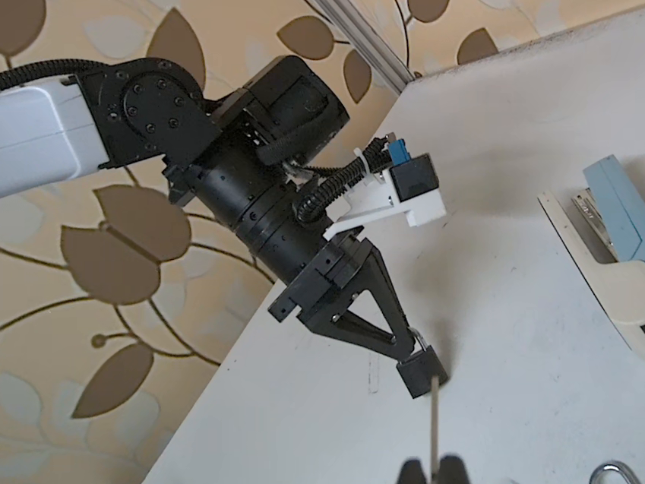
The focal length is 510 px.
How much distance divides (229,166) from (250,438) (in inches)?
12.64

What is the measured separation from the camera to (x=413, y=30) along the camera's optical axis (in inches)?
31.52

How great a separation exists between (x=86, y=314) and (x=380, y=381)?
467mm

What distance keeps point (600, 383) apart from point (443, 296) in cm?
18.2

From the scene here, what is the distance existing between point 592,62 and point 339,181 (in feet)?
1.045

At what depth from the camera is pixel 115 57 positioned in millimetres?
760

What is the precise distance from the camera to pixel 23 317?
745mm

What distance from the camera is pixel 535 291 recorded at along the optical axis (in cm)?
37.7

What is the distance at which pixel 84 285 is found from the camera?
2.520ft

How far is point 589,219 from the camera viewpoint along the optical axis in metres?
0.332

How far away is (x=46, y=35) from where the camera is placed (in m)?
0.727

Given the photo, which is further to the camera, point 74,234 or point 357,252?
point 74,234

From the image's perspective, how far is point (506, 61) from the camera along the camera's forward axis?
25.05 inches

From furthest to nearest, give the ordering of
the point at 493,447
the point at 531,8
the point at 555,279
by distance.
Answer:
the point at 531,8 > the point at 555,279 > the point at 493,447

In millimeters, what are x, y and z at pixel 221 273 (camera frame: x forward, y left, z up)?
(838, 141, -41)

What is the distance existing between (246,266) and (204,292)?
70mm

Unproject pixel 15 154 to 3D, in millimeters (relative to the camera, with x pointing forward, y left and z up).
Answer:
(347, 175, 51)

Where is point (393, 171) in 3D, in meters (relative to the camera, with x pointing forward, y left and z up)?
(0.363, -0.054, 0.048)

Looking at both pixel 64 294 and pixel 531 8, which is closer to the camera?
pixel 531 8

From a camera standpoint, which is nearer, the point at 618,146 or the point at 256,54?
the point at 618,146

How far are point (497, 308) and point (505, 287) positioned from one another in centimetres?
1.8

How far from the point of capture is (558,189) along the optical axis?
16.42 inches

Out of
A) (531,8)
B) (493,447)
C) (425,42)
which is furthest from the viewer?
(425,42)
